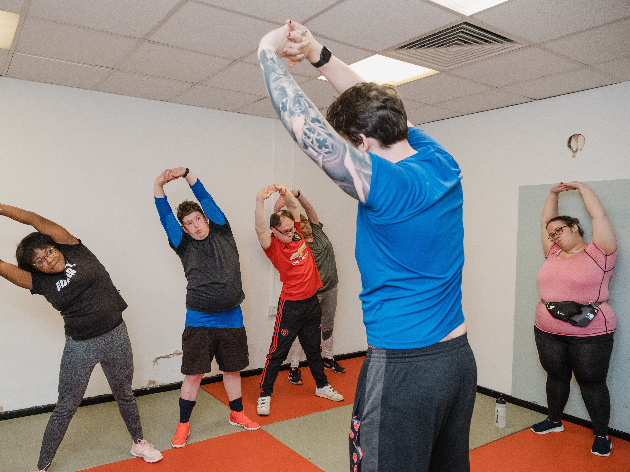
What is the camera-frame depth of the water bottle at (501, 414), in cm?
340.4
